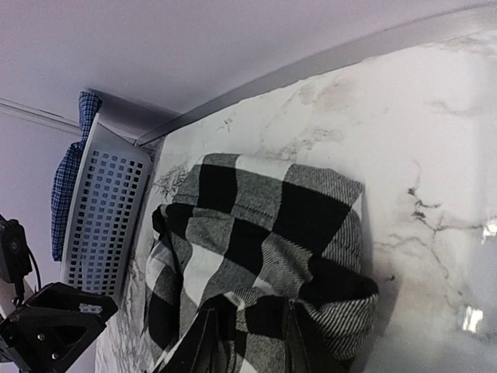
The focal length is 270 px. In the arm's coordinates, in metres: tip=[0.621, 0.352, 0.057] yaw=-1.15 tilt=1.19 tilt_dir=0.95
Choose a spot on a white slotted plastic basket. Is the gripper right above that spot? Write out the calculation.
White slotted plastic basket: pixel (114, 169)
Spot straight below the gripper: (281, 318)
Error right in the picture ≈ -0.251 m
Error up in the picture ≈ 0.178 m
Picture right, in the arm's axes = (cos(yaw), sin(yaw)) = (cos(-1.15), sin(-1.15)) = (0.408, -0.913)
Picture up, in the arm's axes = (-sin(yaw), cos(yaw)) = (0.913, 0.408)
Move = error right × picture right + error up × picture up = -0.251 × (0.408, -0.913) + 0.178 × (0.913, 0.408) = (0.060, 0.302) m
New position = tip + move = (0.621, 0.352) + (0.060, 0.302) = (0.681, 0.654) m
Length of the move = √(0.060² + 0.302²) = 0.308 m
Lined up (within 0.02 m)? 0.308 ≥ 0.02, so no
